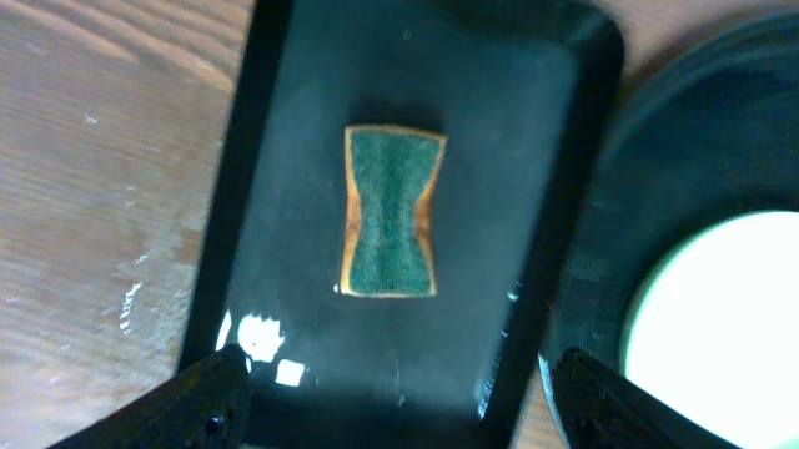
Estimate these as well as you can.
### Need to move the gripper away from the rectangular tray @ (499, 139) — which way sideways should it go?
Left

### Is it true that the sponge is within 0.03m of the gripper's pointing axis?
Yes

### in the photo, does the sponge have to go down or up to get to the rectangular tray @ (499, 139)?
Up

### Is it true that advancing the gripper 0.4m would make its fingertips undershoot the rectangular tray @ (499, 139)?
No

